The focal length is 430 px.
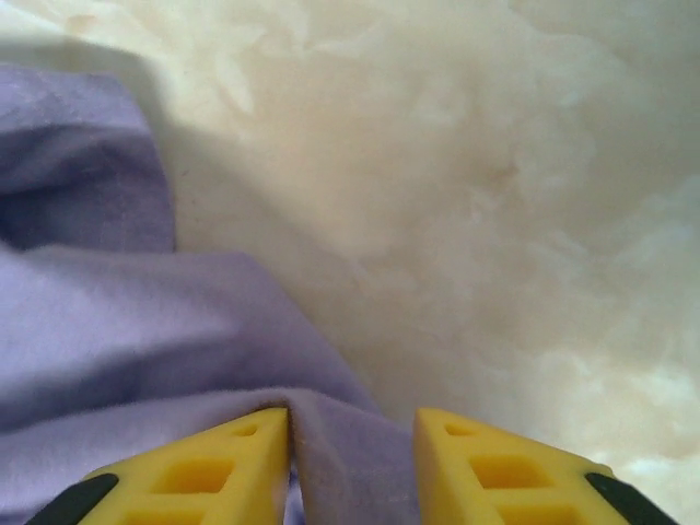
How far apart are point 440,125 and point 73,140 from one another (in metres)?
0.11

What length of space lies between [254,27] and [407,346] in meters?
0.11

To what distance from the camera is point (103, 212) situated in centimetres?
12.7

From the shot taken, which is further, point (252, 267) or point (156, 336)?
point (252, 267)

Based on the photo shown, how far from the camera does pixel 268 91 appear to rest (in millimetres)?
130

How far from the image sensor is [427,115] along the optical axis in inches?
5.27

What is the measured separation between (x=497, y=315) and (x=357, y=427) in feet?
0.21

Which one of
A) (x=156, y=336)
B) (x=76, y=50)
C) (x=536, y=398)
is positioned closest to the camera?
(x=156, y=336)

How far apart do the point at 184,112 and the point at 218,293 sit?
0.06m

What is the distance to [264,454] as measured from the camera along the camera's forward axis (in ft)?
0.23

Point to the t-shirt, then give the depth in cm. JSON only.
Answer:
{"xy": [131, 328], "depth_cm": 10.1}

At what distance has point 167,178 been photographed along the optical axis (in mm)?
131

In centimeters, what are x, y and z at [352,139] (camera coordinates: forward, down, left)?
(13.3, -4.0, -0.1)

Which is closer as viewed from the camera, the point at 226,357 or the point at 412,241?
the point at 226,357

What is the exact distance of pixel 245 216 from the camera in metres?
0.13

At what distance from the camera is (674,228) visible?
5.61 inches

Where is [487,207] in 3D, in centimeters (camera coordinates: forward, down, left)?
(13.8, -1.9, -4.4)

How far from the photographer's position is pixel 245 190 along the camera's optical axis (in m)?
0.13
